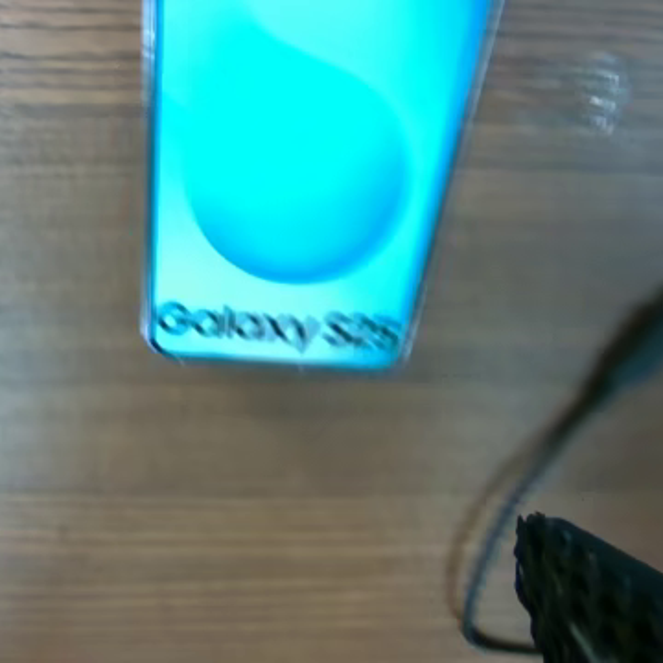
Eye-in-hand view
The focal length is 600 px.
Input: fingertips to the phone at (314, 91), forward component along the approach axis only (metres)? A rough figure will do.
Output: 0.07
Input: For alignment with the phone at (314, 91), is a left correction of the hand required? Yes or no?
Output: No.
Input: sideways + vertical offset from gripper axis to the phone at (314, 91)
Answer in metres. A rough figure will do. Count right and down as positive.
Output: 0.01, -0.06
